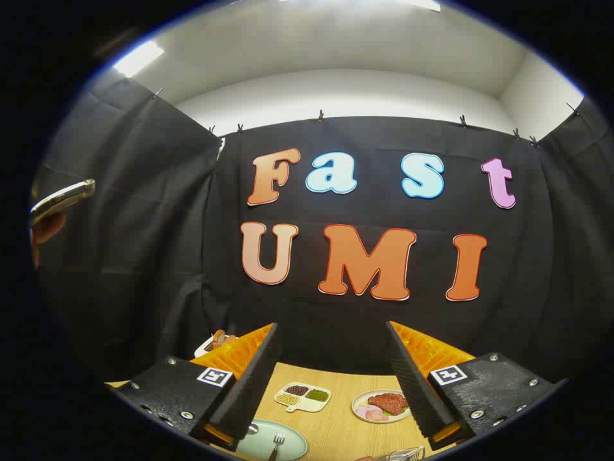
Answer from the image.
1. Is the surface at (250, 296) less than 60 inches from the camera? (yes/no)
yes
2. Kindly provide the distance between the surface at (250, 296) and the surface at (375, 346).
25.4 inches
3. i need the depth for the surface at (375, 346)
28.3 inches
